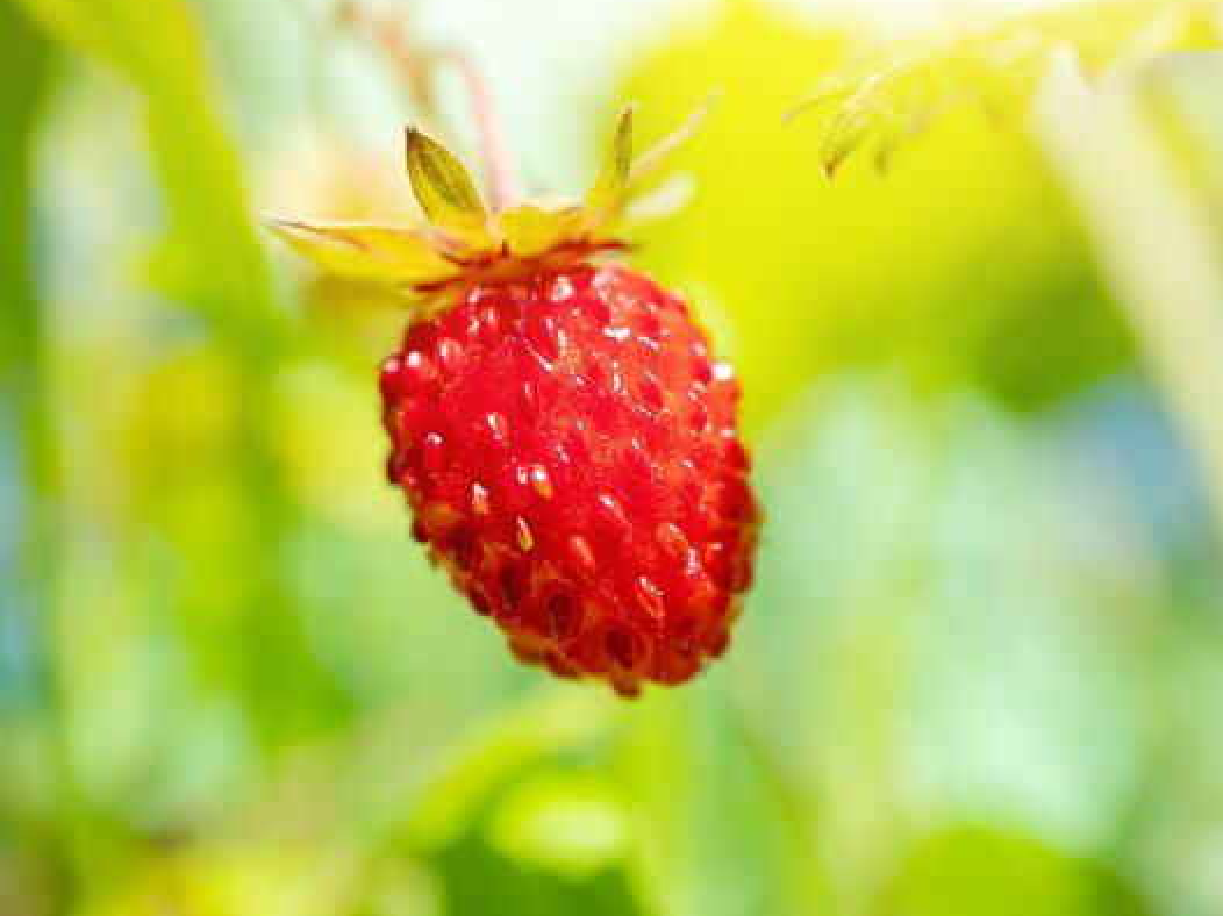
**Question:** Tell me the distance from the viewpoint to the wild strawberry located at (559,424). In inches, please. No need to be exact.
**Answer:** 4 inches

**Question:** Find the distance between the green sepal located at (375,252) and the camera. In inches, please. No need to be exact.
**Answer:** 4 inches

